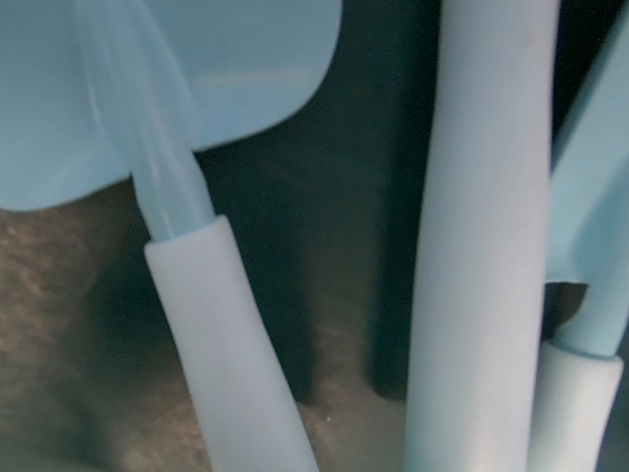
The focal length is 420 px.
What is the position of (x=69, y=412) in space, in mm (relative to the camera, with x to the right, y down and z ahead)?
(-61, 41, 92)

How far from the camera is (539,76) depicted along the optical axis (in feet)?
0.27

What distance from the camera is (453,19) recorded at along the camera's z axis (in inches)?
3.21

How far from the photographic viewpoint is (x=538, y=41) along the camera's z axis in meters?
0.08

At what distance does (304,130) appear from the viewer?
89 millimetres

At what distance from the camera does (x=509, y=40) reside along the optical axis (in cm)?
7.9

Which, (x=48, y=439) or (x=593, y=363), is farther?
(x=593, y=363)

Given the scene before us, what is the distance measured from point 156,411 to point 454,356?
71 millimetres

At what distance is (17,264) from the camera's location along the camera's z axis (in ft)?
0.26

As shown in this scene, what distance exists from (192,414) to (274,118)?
7.1 cm

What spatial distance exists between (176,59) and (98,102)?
0.052 ft

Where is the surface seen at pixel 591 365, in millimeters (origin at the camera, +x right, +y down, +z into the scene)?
(66, 30, 113)

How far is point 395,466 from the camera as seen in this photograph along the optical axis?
13.0cm

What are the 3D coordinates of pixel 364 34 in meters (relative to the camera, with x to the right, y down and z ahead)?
(0.008, -0.035, 0.087)

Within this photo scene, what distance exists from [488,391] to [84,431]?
0.09 meters

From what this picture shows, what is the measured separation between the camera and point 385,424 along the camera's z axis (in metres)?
0.12

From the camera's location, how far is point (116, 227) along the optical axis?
0.272ft

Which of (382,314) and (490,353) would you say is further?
(382,314)

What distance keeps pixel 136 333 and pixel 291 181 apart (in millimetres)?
48

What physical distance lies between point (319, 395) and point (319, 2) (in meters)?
0.09

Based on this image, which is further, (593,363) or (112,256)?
(593,363)
